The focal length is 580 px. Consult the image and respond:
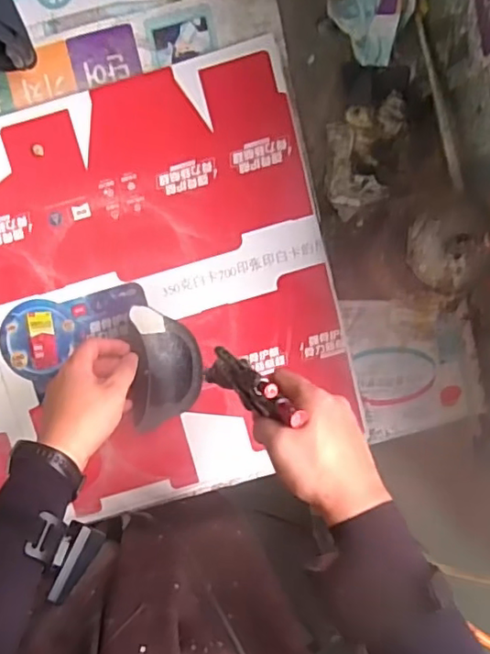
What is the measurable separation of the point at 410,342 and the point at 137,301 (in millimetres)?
327

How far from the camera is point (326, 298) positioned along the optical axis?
2.320ft

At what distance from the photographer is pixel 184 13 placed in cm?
68.4

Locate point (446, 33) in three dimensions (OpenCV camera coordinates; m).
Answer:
(0.206, -0.303, 0.697)

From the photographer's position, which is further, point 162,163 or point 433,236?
point 162,163

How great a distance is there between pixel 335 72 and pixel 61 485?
1.772 feet

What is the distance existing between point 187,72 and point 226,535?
1.676 ft

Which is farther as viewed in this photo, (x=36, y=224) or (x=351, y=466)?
(x=36, y=224)

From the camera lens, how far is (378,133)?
71.0cm

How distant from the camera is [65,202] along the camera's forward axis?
655 mm

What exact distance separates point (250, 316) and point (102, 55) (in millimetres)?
332

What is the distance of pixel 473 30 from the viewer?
663 millimetres

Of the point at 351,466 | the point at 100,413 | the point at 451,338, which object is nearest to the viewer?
the point at 351,466

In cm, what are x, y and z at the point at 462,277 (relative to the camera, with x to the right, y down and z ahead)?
(20.6, -4.2, 60.6)

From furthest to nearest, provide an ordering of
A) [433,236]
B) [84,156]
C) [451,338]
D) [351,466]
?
[451,338] → [84,156] → [433,236] → [351,466]

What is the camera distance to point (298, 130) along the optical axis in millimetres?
700

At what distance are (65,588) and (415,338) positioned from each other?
1.590 feet

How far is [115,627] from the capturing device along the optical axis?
412 millimetres

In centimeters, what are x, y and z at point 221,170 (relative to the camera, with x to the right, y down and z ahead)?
(-3.2, -17.2, 68.7)

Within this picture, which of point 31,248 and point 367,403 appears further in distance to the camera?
point 367,403

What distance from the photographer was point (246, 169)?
691 millimetres

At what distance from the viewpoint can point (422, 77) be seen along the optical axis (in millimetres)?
722

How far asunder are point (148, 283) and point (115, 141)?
159 mm
